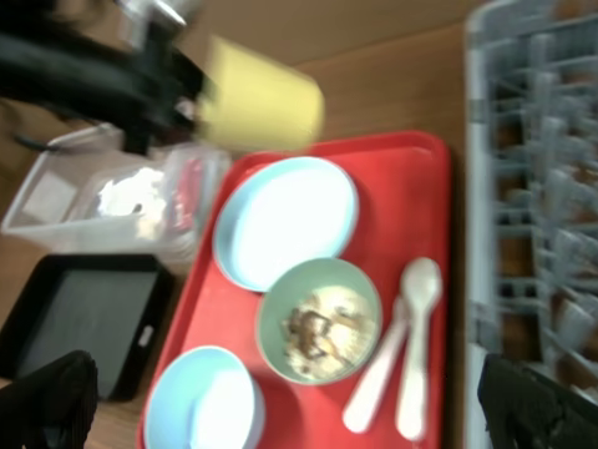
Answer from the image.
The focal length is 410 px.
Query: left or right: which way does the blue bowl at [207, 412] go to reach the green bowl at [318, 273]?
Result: right
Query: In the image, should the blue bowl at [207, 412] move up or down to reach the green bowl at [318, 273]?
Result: up
